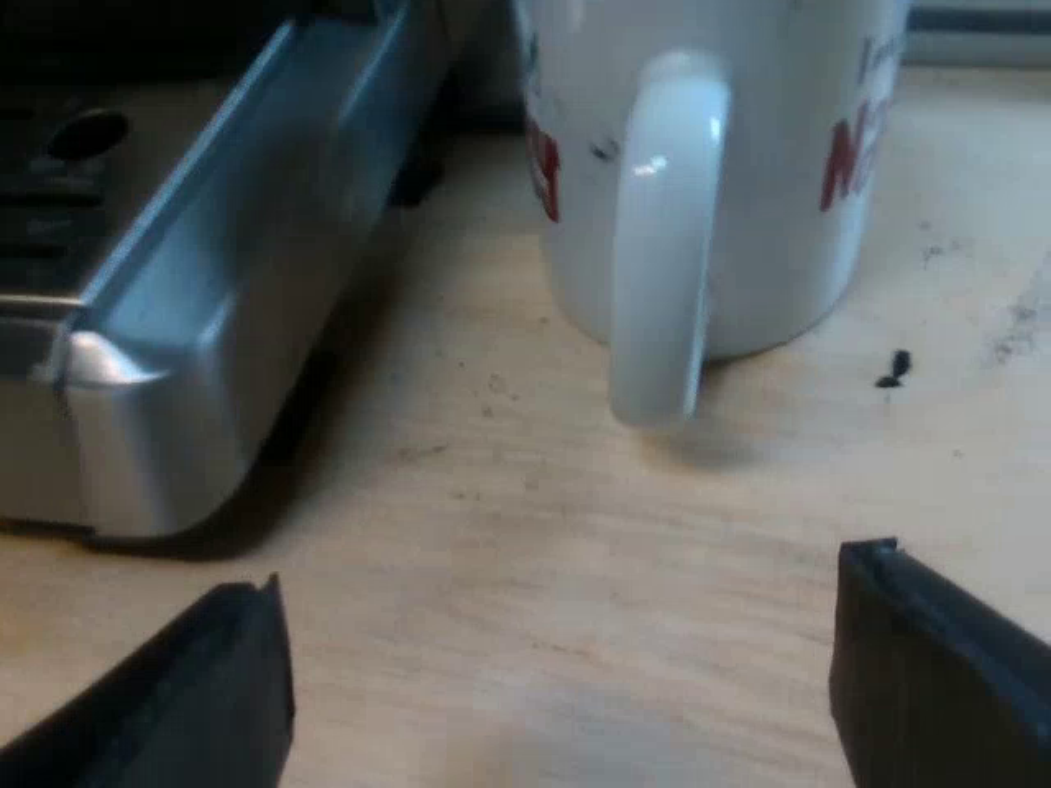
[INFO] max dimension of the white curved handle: 6.9 cm
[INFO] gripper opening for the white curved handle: 1.7 cm
